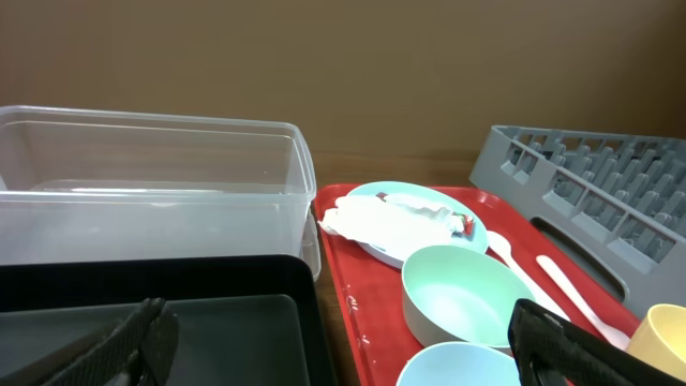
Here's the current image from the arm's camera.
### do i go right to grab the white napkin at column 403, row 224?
Yep.

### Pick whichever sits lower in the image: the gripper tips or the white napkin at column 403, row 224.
The gripper tips are lower in the image.

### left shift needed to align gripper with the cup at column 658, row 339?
Nope.

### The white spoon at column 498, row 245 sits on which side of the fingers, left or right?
The white spoon at column 498, row 245? right.

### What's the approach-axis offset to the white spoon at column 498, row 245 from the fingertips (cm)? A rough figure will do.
That'd be 30 centimetres.

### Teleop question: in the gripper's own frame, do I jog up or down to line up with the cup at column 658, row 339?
In the gripper frame, the vertical direction toward the cup at column 658, row 339 is down.

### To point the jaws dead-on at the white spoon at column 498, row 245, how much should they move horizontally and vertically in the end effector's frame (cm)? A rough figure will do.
The sideways and vertical offset from the gripper's axis to the white spoon at column 498, row 245 is 20 centimetres to the right and 18 centimetres down.

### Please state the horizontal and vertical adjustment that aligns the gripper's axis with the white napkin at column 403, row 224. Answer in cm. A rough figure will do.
It's 8 centimetres to the right and 17 centimetres down.

